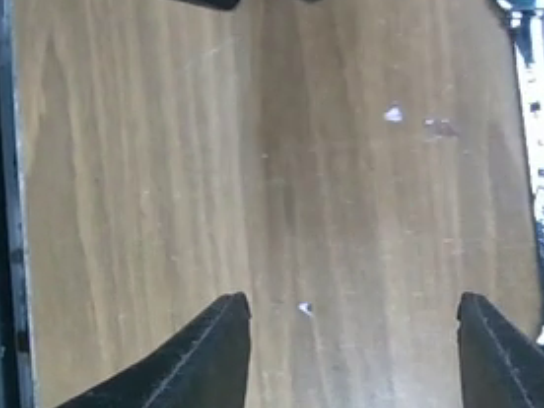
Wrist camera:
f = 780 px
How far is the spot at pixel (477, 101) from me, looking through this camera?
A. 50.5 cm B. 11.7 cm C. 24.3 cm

C. 24.3 cm

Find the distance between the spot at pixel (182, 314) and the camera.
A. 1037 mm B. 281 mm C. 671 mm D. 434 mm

B. 281 mm

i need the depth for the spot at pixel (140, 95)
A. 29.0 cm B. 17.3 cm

A. 29.0 cm

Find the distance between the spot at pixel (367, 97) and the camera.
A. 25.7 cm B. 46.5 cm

A. 25.7 cm

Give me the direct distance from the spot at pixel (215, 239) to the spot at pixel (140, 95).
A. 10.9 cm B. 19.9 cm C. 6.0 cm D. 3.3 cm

C. 6.0 cm

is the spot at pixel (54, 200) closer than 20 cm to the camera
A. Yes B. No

B. No

